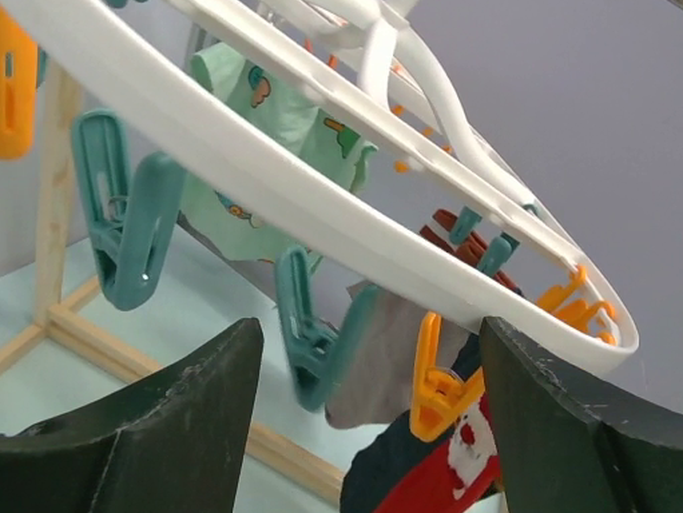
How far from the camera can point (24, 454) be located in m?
0.05

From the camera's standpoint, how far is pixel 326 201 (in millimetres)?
123

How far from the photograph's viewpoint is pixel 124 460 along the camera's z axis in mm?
72

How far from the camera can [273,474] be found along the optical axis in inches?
22.46

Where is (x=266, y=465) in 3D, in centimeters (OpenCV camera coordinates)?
(-8.2, 22.7, 57.4)

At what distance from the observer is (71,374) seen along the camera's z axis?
554 millimetres

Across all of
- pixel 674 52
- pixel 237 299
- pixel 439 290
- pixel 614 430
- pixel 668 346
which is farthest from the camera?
pixel 237 299

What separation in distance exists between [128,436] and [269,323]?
646 mm

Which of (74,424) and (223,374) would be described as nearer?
(74,424)

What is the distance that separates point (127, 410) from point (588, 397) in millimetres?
75

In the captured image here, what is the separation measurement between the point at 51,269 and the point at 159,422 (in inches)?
19.98

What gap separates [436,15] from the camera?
525 mm

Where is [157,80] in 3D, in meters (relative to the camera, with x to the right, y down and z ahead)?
(-0.039, -0.037, 0.114)

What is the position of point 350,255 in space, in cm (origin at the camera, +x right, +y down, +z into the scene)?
(0.2, 0.0, 12.8)

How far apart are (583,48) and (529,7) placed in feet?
0.21

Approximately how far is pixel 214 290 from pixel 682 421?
0.68 meters

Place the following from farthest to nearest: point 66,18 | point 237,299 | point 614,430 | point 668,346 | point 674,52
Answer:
point 237,299 > point 668,346 > point 674,52 > point 66,18 > point 614,430

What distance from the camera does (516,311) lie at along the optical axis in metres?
0.15

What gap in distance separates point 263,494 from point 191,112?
20.50 inches

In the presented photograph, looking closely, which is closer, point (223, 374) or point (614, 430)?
point (614, 430)

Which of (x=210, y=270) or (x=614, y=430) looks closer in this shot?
(x=614, y=430)

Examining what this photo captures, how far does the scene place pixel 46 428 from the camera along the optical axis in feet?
0.26

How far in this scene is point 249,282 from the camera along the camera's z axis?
0.75 meters
